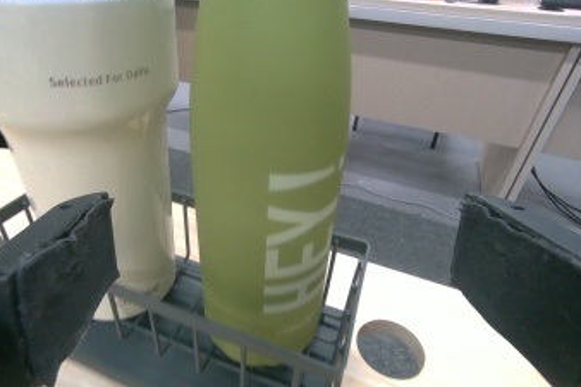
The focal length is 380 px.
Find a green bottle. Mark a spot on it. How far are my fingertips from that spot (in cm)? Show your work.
Where the fingertips would meet: pixel (276, 202), depth ~ 11.2 cm
Green bottle: pixel (270, 164), depth ~ 14.0 cm
Ahead = object depth - fingertip depth = 14.0 - 11.2 = 2.8 cm
Right of the fingertips ~ 0.0 cm
Down from the fingertips ~ -1.3 cm
Straight-line distance = sqrt(ahead**2 + right**2 + down**2) = sqrt(2.8**2 + 0.0**2 + (-1.3)**2) = 3.1 cm
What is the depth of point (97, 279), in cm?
8.4
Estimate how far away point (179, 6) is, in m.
1.548
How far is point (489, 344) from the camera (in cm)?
28.7
